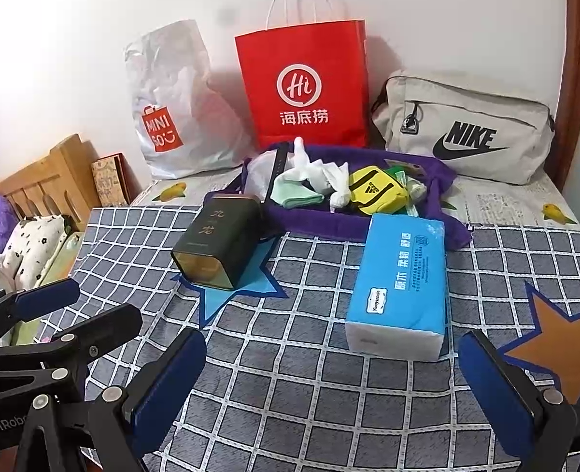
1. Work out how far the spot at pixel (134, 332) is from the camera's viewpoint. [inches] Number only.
5.3
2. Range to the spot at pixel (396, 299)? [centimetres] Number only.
24.4
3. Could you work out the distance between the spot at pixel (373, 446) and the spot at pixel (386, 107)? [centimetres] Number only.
55.3
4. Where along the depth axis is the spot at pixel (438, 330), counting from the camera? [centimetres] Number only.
21.7
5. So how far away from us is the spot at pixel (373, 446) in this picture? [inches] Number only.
7.8
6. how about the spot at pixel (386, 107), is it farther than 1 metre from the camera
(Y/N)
N
